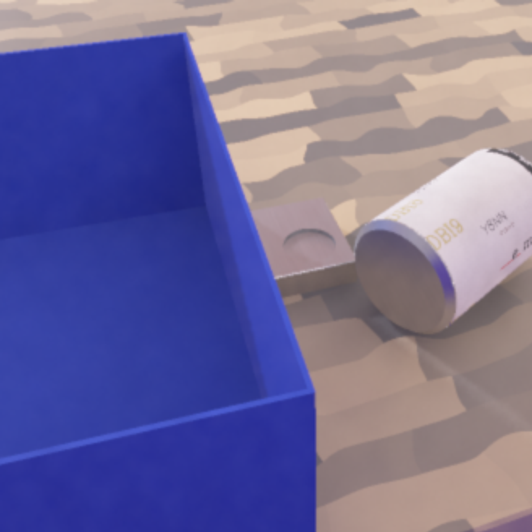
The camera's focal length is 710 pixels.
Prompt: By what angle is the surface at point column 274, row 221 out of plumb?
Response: 90°

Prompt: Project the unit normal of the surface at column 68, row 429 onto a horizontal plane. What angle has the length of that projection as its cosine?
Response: 90°

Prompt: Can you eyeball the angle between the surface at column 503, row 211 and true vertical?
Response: 51°

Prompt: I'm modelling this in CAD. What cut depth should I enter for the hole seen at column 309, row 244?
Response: 3mm

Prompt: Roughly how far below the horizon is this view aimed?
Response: 41°

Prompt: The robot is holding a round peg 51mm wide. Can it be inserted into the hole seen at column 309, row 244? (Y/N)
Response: N

